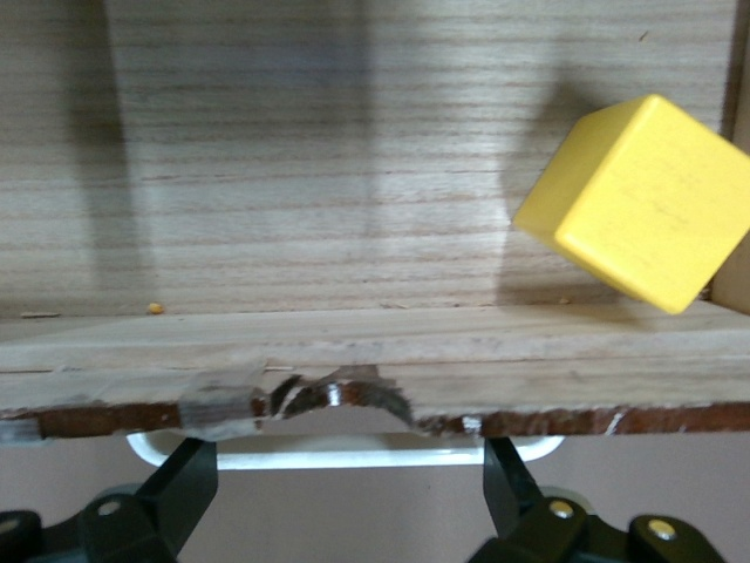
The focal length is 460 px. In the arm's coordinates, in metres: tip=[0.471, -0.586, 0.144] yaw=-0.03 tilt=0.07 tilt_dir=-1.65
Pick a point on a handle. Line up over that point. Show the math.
Handle: pixel (340, 452)
Where the gripper would land: (350, 458)
Error right in the picture: about -0.003 m
Error up in the picture: about 0.004 m
Picture right, in the arm's axes = (cos(yaw), sin(yaw)) = (cos(-0.03), sin(-0.03)) = (1.000, -0.030)
Picture up, in the arm's axes = (-sin(yaw), cos(yaw)) = (0.030, 1.000)
Move = error right * picture right + error up * picture up = -0.003 * (1.000, -0.030) + 0.004 * (0.030, 1.000) = (-0.003, 0.004) m
Target = tip + move = (0.471, -0.586) + (-0.003, 0.004) = (0.468, -0.582) m
Distance to move = sqrt((-0.003)^2 + 0.004^2) = 0.005 m
Lined up before moving (within 0.02 m)? 0.005 < 0.02, so yes
